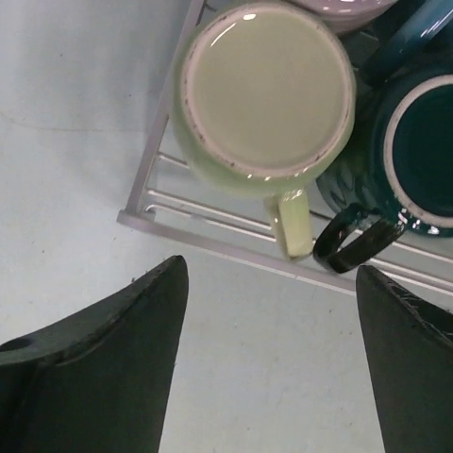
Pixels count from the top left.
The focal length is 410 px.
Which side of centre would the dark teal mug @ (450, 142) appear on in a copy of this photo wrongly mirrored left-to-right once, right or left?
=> left
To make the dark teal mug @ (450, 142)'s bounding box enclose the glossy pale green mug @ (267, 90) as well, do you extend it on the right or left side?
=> left
